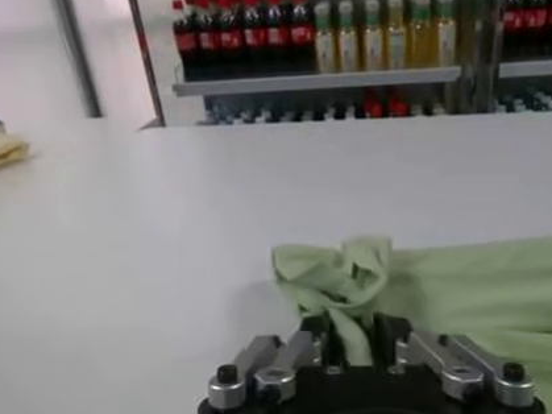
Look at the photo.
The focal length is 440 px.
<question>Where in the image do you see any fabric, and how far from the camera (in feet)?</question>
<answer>column 349, row 289, 0.8 ft</answer>
